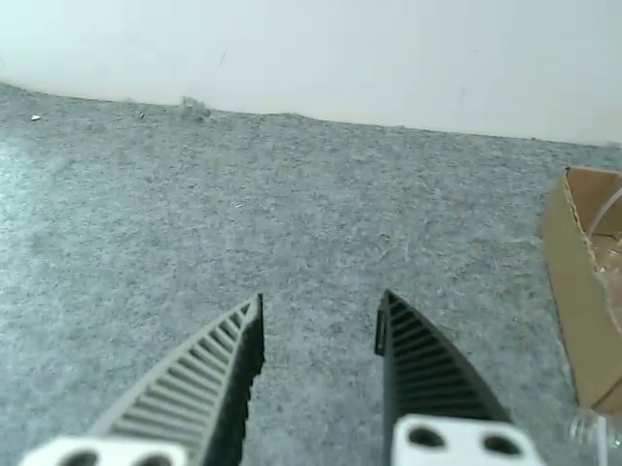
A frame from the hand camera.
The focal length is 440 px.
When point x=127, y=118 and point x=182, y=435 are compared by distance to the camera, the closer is point x=182, y=435.
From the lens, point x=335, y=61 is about 409mm away.
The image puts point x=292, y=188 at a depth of 359mm.
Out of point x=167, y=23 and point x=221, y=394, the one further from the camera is point x=167, y=23.
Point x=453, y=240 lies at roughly 318mm from the camera.
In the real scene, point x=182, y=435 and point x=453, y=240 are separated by 274mm, point to point.
